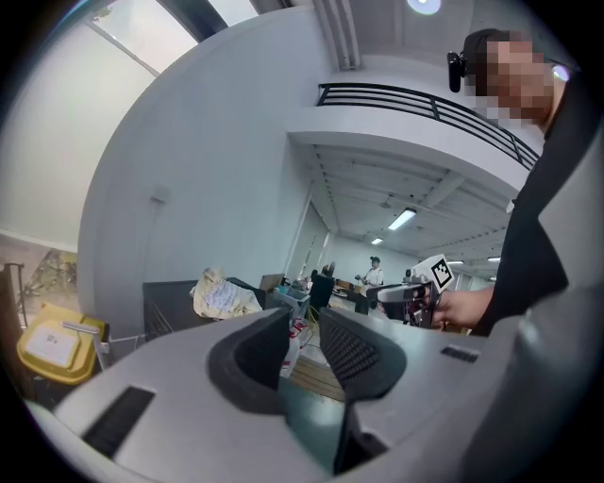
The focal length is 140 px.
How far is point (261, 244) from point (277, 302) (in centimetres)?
93.5

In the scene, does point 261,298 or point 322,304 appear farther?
point 322,304

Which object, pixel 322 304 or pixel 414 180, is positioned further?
pixel 322 304

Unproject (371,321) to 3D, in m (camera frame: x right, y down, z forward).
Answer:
(0.043, 0.050, 0.076)

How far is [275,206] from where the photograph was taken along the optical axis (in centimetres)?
164.4

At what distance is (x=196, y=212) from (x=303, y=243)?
2.813 meters

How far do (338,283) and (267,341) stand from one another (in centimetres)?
535.4

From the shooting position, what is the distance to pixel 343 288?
4.935m

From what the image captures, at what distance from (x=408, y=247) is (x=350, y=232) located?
7.269ft

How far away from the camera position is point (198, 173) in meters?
0.729

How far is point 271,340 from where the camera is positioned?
0.085 meters

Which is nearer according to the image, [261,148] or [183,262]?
[183,262]

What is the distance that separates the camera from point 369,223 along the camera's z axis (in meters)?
4.169

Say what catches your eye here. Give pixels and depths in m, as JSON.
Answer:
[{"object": "machine", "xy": [175, 297], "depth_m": 0.438}]

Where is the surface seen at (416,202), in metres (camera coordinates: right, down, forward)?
(2.063, -0.692, 2.120)

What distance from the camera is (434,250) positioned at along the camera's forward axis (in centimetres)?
374.8

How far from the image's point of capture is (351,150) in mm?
1689

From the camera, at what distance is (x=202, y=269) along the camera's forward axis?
3.063ft
